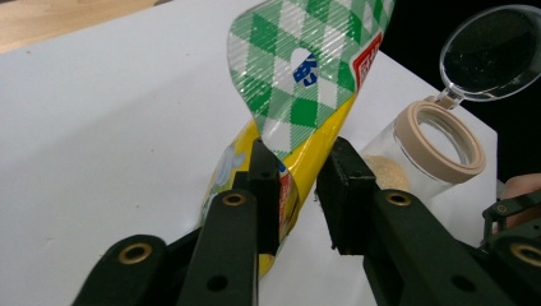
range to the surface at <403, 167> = 9 inches
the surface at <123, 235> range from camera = 8 inches
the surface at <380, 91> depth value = 17 inches
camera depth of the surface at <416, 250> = 2 inches
